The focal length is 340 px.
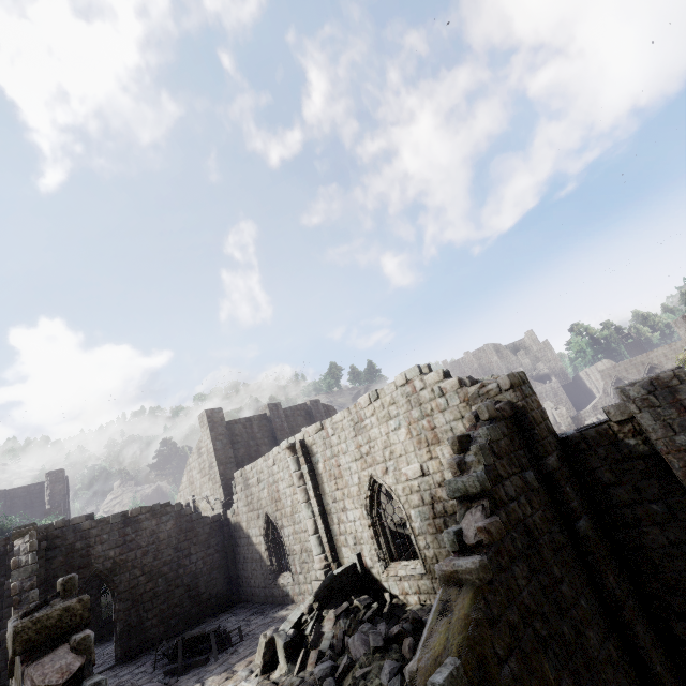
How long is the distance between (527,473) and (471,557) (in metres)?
3.06

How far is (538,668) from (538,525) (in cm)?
255

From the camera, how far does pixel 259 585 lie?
18.4 meters

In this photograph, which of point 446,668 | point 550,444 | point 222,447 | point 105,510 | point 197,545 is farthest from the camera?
point 105,510

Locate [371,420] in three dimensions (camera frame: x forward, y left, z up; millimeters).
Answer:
(12898, -1068, -2922)

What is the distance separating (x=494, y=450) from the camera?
7641mm

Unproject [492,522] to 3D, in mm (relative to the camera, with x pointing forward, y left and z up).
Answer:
(6371, -2777, -3335)

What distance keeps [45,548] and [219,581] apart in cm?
886

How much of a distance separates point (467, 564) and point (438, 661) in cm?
139

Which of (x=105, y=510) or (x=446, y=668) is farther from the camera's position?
(x=105, y=510)

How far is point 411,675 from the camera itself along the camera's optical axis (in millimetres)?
4699

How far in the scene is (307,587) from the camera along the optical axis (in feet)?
51.1

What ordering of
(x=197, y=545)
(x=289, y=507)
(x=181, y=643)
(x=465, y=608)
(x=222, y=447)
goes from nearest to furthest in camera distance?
(x=465, y=608)
(x=181, y=643)
(x=289, y=507)
(x=197, y=545)
(x=222, y=447)

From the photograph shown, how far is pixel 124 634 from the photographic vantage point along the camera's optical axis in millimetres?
16609

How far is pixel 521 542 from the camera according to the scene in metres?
6.67

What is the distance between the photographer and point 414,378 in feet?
37.9

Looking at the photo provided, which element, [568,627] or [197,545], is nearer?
[568,627]

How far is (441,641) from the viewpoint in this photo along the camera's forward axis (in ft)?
16.1

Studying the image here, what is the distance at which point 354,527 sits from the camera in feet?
44.1

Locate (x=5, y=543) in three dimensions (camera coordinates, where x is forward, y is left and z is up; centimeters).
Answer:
(1566, 1539, -918)

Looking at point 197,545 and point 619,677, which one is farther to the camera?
point 197,545

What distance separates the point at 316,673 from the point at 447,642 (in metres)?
5.00

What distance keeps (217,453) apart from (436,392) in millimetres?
17751
